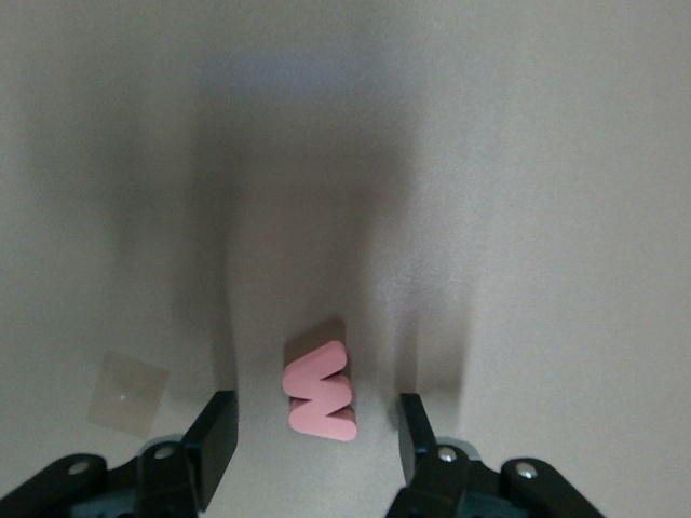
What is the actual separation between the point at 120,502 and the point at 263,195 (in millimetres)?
96

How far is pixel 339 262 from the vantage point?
149 millimetres

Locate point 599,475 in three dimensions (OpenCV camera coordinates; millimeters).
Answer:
(103, 88, 169)

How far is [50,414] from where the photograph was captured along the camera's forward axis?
0.505 feet

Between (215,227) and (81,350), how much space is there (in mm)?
67

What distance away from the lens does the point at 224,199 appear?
5.64 inches

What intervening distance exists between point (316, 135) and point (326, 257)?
0.042m

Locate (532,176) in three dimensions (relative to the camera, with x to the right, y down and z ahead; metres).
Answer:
(0.065, -0.030, 0.147)

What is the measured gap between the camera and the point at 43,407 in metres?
0.153

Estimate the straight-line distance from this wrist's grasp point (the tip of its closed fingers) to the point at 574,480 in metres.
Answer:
0.107

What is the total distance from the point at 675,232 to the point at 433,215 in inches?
3.58

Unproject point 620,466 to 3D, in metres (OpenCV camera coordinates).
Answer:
(0.111, 0.084, 0.168)

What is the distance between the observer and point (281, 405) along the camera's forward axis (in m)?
0.157

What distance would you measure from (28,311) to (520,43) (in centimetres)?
19.4

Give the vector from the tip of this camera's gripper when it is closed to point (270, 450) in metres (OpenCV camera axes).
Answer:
(-0.019, 0.013, -0.004)

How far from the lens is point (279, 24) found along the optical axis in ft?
0.442

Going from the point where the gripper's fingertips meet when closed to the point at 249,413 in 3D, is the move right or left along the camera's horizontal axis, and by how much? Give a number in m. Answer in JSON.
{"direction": "left", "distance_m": 0.026}

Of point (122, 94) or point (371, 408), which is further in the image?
point (371, 408)

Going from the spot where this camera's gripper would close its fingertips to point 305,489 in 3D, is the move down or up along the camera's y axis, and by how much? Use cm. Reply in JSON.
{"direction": "down", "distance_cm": 3.1}

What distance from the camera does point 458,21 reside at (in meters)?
0.137

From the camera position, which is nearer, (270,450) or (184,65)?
(184,65)

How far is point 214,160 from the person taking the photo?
0.141m

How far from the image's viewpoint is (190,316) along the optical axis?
150 mm

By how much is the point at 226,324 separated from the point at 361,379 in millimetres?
54

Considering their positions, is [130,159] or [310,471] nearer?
[130,159]
